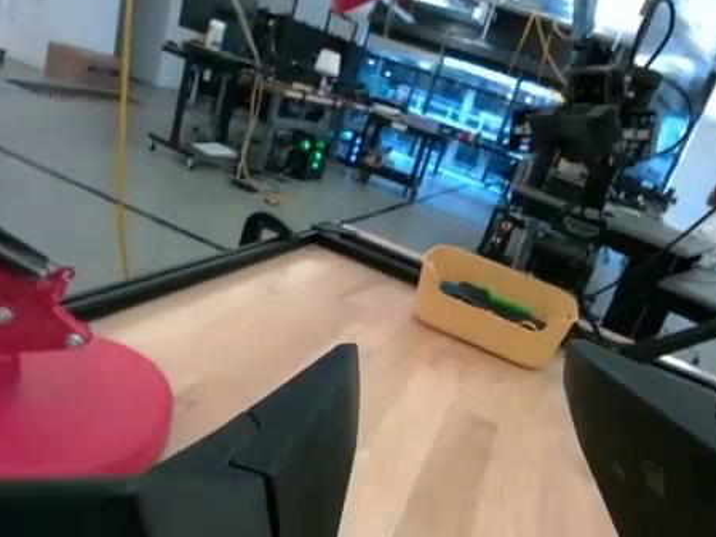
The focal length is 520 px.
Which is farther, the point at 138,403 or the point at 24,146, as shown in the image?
the point at 24,146

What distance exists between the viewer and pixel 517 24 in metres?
4.765

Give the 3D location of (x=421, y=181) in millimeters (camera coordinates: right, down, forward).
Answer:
(638, -867, 5123)

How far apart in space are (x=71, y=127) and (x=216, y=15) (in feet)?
5.054

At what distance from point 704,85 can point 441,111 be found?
241.0 cm

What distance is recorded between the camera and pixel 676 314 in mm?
1083

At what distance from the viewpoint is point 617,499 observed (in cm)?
8.1

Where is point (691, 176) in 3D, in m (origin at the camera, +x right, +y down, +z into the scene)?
(3.103, -0.858, 4.501)

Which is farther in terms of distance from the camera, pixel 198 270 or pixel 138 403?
pixel 198 270

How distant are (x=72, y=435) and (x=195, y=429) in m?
0.086

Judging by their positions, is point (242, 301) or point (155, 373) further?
point (242, 301)

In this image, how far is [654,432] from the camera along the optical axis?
6.9cm

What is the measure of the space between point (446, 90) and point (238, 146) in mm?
2069

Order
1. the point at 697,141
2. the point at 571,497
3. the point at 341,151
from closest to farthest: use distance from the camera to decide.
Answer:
the point at 571,497
the point at 697,141
the point at 341,151

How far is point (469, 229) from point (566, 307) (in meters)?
4.214

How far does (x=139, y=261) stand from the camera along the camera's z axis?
102.26 inches

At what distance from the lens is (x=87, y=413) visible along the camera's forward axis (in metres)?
0.316

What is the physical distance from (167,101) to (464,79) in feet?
10.292

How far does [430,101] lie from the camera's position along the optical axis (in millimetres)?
5034

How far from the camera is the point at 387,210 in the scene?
4690 millimetres

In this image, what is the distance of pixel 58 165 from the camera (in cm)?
355.6

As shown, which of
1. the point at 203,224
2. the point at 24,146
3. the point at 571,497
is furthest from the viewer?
the point at 24,146

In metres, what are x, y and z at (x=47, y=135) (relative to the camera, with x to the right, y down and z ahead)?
(-2.318, -1.004, 4.117)
